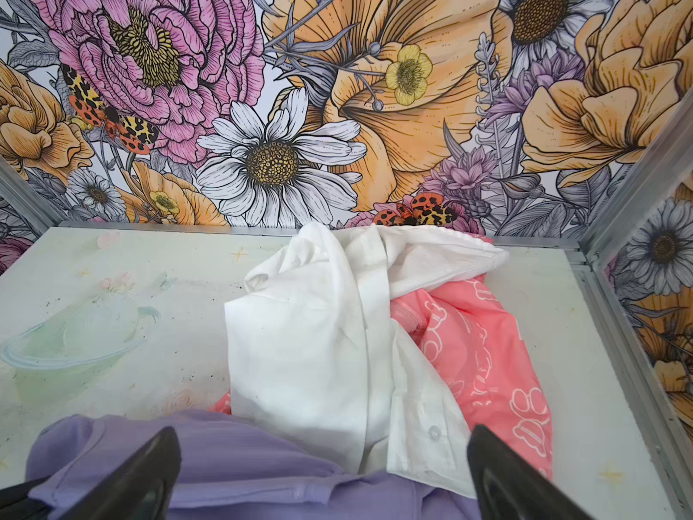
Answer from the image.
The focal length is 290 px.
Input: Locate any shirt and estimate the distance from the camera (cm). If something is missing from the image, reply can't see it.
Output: [310, 352], 27 cm
